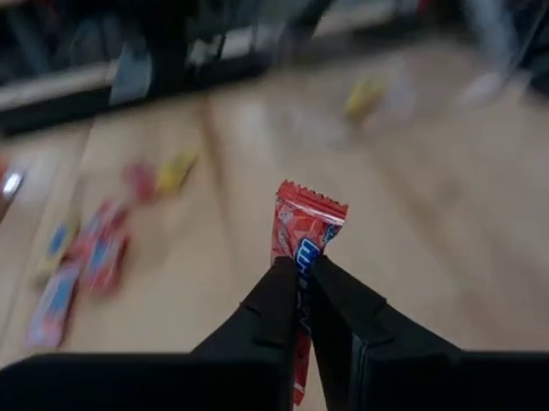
Does pixel (63, 297) appear deeper in the image than the red-wrapped candy near (305, 234)? (yes/no) Answer: yes
which is deeper pixel (1, 292) or pixel (181, 37) Answer: pixel (181, 37)
Pixel (2, 265) closer than pixel (78, 35)? (yes/no) Answer: yes
Measure the straight-line distance from the red-wrapped candy near (305, 234) to pixel (16, 27). Answer: 112 in
What's the depth to pixel (16, 27)? Answer: 86 in
How far away does pixel (146, 337) sit from the point where this was shot? Answer: 9 in
Between pixel (63, 297) and pixel (146, 337), how far is it? Answer: 3 in
Judging from the image, how far is pixel (78, 35) from pixel (2, 265)? Answer: 134 in
